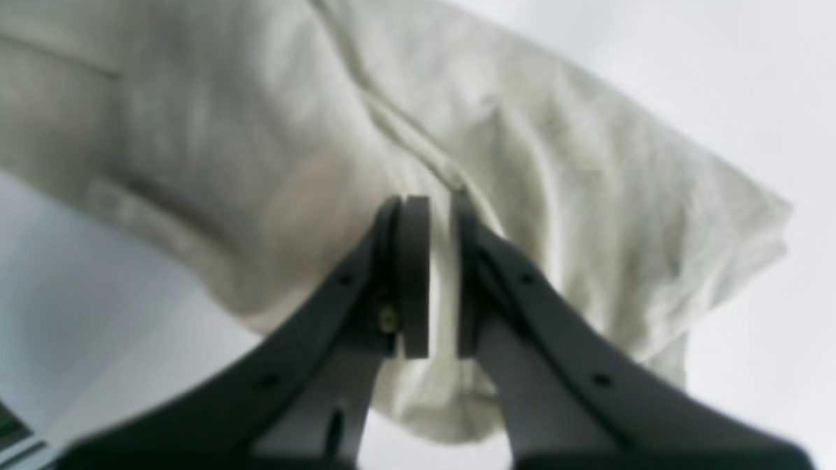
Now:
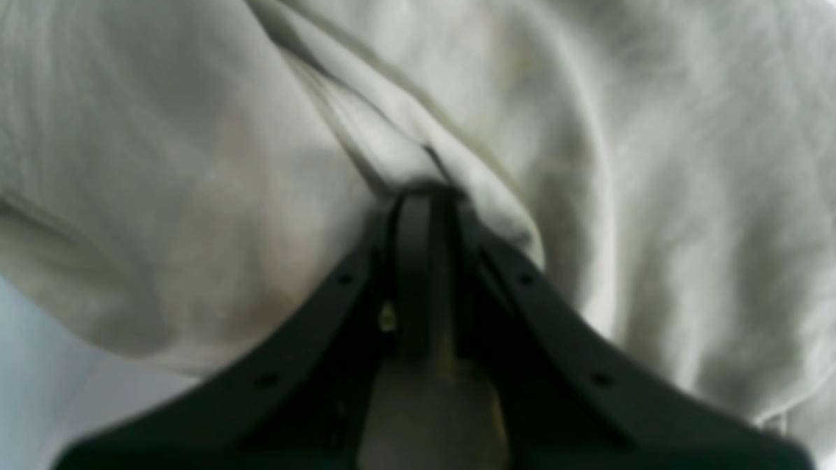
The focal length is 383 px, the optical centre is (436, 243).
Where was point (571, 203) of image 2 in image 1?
[523, 222]
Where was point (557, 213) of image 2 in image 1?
[514, 227]
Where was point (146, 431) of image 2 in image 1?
on the gripper
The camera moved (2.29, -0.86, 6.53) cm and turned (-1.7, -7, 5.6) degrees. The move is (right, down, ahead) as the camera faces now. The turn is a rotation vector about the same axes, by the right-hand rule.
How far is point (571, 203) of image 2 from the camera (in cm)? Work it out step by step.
In image 1: (523, 222)
Lens distortion: small
Corrected for the turn = (523, 222) rotated by (1.7, 7, -5.6) degrees = (571, 199)
Parallax in y = 199 − 203 = -4 px, too small to triangulate
Depth ≈ 10.3 cm
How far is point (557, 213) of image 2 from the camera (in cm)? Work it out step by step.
In image 1: (514, 227)
Lens distortion: small
Corrected for the turn = (514, 227) rotated by (1.7, 7, -5.6) degrees = (562, 205)
Parallax in y = 205 − 213 = -8 px, too small to triangulate
Depth ≈ 10.4 cm
